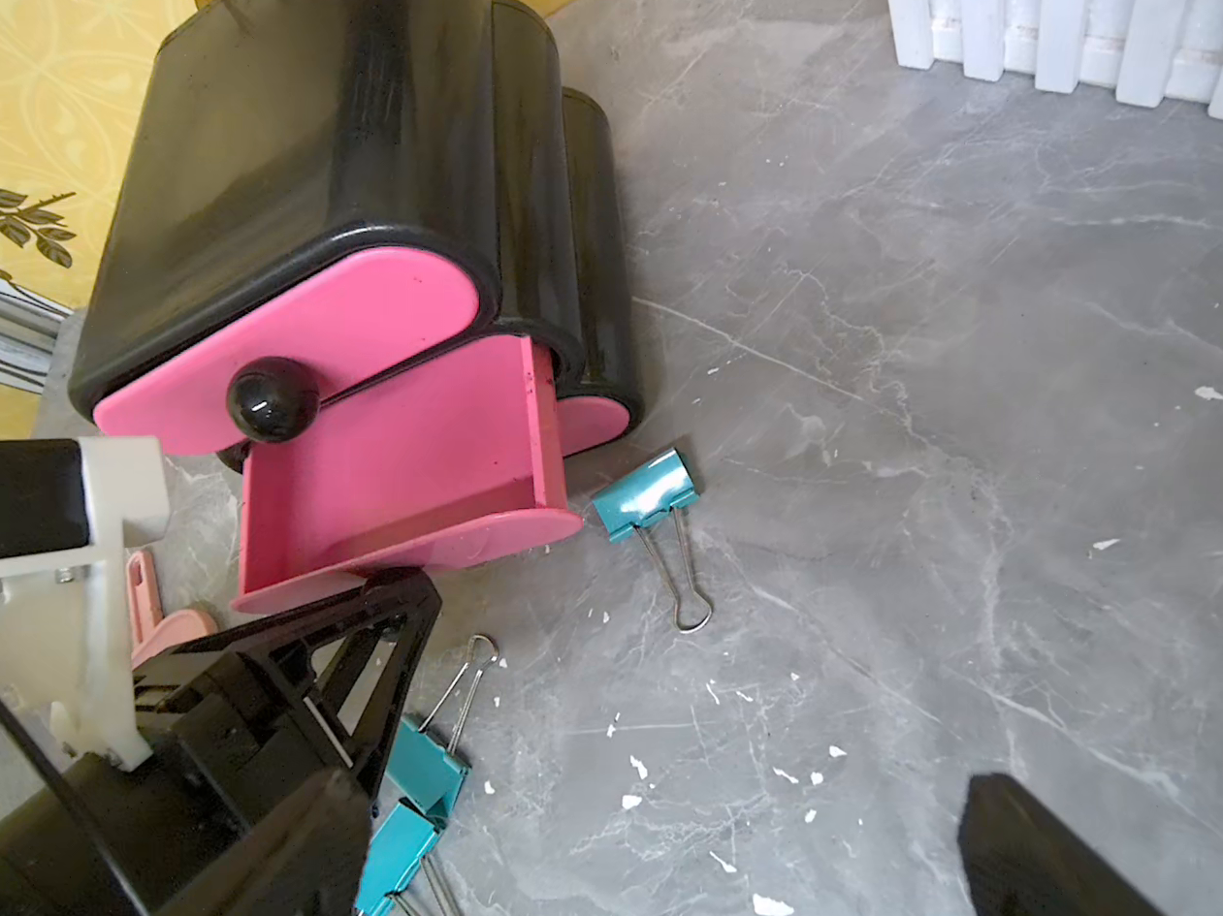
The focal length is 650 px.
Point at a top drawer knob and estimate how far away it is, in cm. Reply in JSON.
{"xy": [273, 395], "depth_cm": 24.3}
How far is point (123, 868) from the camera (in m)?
0.17
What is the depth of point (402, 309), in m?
0.23
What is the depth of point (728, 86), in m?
0.41
